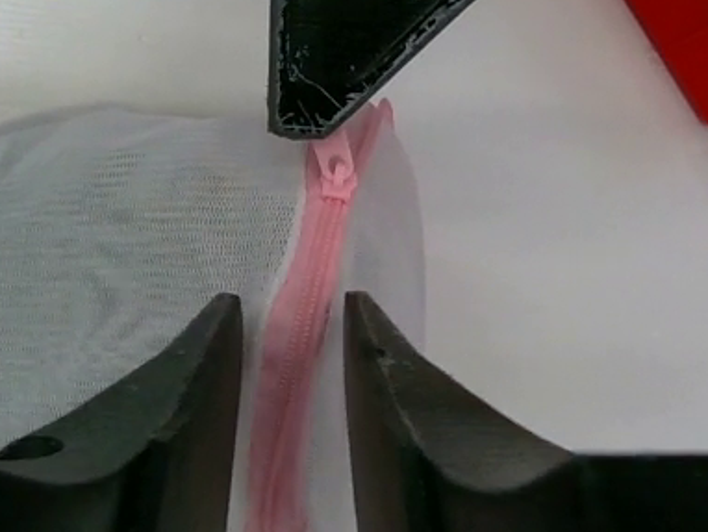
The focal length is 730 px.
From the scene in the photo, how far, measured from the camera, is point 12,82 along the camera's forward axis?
0.266 metres

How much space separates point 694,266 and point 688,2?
0.146 m

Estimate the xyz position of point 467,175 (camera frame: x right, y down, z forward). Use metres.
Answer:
(0.055, -0.045, 0.358)

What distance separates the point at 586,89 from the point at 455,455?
369mm

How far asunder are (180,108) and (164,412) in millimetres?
229

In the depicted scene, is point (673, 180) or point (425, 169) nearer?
point (425, 169)

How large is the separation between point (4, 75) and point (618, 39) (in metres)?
0.334

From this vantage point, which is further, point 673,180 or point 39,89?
point 673,180

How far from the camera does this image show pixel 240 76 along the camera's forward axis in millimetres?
310

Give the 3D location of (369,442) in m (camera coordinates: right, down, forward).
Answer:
(0.002, 0.024, 0.103)

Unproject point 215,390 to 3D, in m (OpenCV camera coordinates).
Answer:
(-0.020, 0.018, 0.106)

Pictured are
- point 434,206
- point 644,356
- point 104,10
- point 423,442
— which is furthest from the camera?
point 644,356

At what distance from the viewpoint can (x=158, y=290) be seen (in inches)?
9.29

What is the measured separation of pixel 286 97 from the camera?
0.142 meters

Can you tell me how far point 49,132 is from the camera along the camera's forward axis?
0.267 m

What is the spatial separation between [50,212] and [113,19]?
91mm

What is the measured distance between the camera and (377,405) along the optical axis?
0.318 ft

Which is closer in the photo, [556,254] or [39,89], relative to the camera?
[39,89]

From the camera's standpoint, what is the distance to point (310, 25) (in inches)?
5.31

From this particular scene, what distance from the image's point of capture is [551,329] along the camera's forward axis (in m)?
0.366

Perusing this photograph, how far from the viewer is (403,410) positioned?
9.0 cm

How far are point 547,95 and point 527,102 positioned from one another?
1.6cm

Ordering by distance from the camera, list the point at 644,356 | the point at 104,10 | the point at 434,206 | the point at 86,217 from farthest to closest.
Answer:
the point at 644,356 > the point at 434,206 > the point at 104,10 > the point at 86,217
